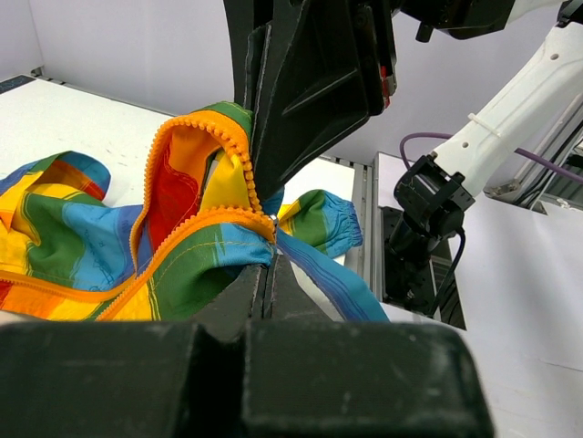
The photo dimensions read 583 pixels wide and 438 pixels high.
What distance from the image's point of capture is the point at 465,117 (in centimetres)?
67.1

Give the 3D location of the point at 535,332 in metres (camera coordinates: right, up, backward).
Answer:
(0.341, -0.150, -0.482)

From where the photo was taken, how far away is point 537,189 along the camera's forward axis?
2.265ft

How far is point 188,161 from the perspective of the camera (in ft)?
0.53

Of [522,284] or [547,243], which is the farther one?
[547,243]

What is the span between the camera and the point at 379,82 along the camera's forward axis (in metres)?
0.17

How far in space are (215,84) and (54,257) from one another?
19.35 inches

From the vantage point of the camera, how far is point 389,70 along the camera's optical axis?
0.17 meters

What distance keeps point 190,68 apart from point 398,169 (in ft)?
1.51

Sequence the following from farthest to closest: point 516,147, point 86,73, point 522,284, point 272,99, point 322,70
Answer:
1. point 86,73
2. point 522,284
3. point 516,147
4. point 322,70
5. point 272,99

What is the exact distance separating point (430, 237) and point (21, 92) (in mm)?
756

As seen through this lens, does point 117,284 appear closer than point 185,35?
Yes

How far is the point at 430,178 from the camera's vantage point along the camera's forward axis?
439 millimetres

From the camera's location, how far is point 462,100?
654 mm

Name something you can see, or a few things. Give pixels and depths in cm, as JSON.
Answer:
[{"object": "orange zipper", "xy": [219, 124], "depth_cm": 14.0}]

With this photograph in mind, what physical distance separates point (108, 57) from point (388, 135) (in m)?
0.59

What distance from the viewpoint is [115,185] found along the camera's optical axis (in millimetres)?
522

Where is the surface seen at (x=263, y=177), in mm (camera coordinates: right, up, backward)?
(-9, 18, -147)
